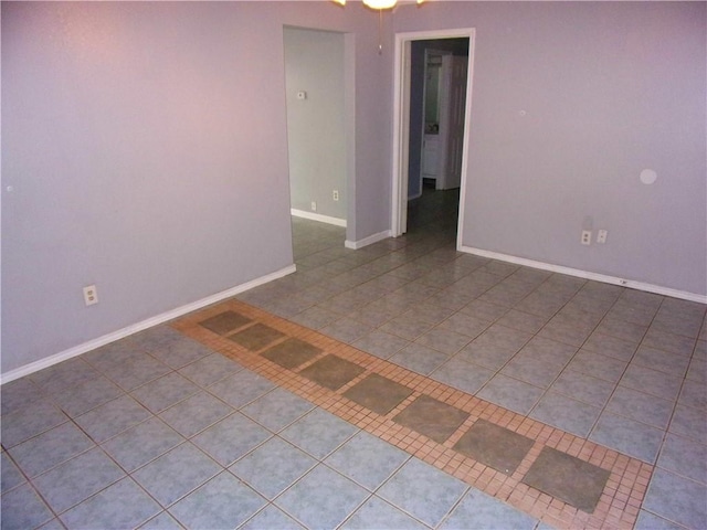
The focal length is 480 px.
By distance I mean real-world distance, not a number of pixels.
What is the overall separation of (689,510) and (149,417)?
2397 millimetres

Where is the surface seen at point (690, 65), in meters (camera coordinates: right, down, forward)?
(2.35, -1.39, 3.35)

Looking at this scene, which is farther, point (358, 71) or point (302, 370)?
point (358, 71)

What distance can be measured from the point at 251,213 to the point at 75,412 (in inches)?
75.0

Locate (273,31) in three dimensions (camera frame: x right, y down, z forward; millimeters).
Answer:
(-600, -1749, 3604)

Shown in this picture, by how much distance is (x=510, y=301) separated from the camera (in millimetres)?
3732

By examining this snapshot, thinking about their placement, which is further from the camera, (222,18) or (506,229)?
(506,229)

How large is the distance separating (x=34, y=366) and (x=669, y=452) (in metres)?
3.35

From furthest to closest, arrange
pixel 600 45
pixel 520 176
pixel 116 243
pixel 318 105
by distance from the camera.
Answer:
pixel 318 105 → pixel 520 176 → pixel 600 45 → pixel 116 243

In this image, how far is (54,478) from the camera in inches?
80.0

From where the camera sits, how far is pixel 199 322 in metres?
3.41

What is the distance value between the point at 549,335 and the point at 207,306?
2470mm

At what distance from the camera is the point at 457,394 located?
2596 mm

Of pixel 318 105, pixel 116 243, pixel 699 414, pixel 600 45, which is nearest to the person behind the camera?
pixel 699 414

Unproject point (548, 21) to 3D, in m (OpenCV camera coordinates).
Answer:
(1.56, -1.95, 3.84)

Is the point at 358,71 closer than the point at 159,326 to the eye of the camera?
No

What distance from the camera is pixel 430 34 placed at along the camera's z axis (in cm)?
445

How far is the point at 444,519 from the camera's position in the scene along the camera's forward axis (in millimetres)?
1838

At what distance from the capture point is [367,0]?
7.20 feet

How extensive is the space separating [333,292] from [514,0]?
2.82 meters

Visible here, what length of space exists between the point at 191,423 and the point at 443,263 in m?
2.87

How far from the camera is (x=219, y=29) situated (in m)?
3.27

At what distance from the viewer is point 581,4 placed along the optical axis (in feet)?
12.0
